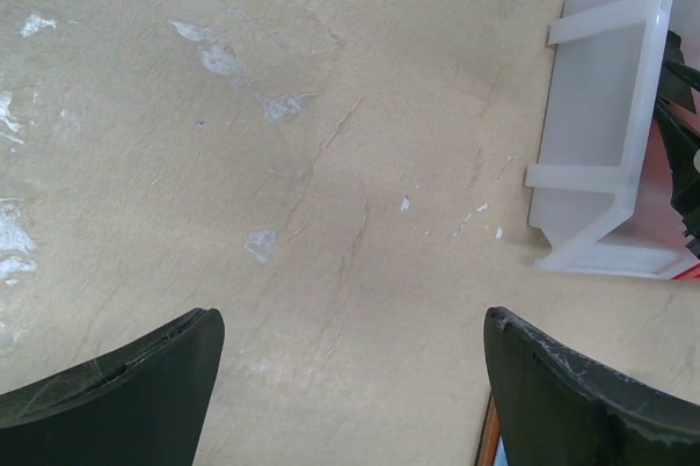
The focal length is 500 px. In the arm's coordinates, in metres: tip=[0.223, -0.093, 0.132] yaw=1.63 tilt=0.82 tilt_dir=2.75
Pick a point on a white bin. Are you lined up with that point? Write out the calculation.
White bin: at (606, 218)
Going straight down, the gripper lands at: (261, 259)
Offset right in the picture ≈ 0.166 m
Offset up in the picture ≈ 0.021 m
Picture right, in the arm's axes = (cos(yaw), sin(yaw)) = (cos(1.63), sin(1.63)) = (-0.059, 0.998)
Picture up, in the arm's axes = (-sin(yaw), cos(yaw)) = (-0.998, -0.059)
Move = offset right × picture right + offset up × picture up = 0.166 × (-0.059, 0.998) + 0.021 × (-0.998, -0.059) = (-0.031, 0.164) m
New position = tip + move = (0.223, -0.093) + (-0.031, 0.164) = (0.192, 0.071) m
Length of the move = √((-0.031)² + 0.164²) = 0.167 m
Lined up (within 0.02 m)? 0.167 ≥ 0.02, so no
